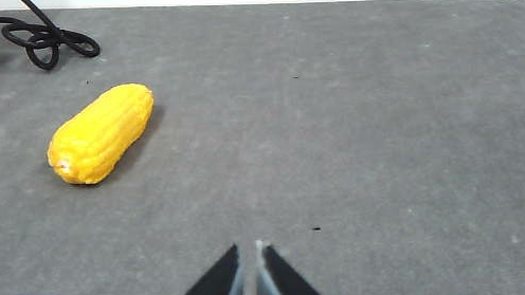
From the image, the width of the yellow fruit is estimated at 4.6 cm.
